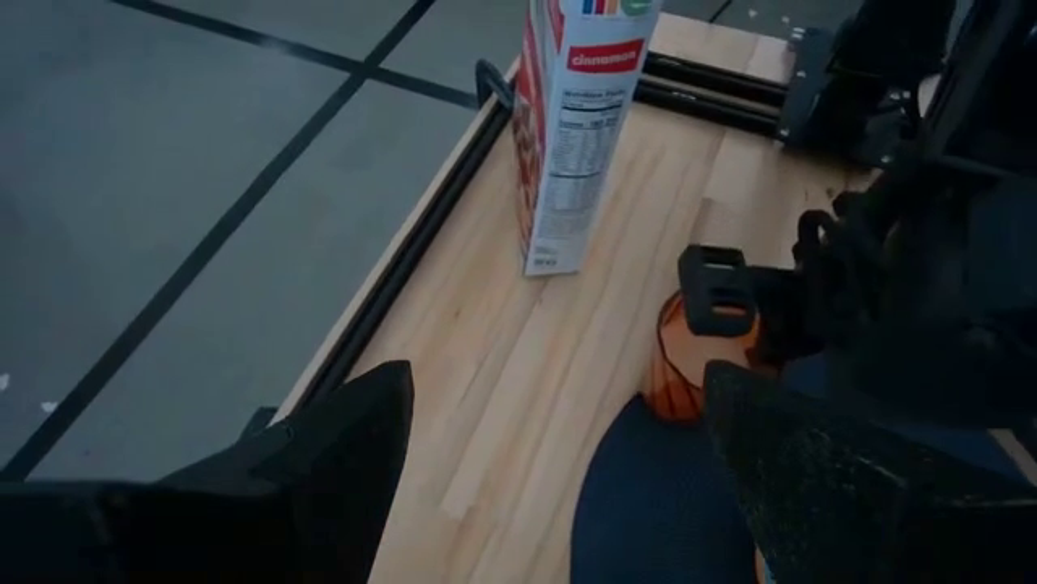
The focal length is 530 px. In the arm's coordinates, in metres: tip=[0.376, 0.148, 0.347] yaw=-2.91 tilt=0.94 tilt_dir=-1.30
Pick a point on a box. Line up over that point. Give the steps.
Box: at (585, 39)
Spot straight below the gripper: (558, 578)
Gap right in the picture ≈ 0.022 m
Gap up in the picture ≈ 0.240 m
Picture right, in the arm's axes = (cos(yaw), sin(yaw)) = (cos(-2.91), sin(-2.91)) = (-0.973, -0.230)
Picture up, in the arm's axes = (-sin(yaw), cos(yaw)) = (0.230, -0.973)
Move = gap right * picture right + gap up * picture up = 0.022 * (-0.973, -0.230) + 0.240 * (0.230, -0.973) = (0.034, -0.239) m
New position = tip + move = (0.376, 0.148) + (0.034, -0.239) = (0.410, -0.091) m
Length of the move = sqrt(0.034^2 + (-0.239)^2) = 0.241 m
Lined up already (within 0.02 m)? 0.241 >= 0.02, so no
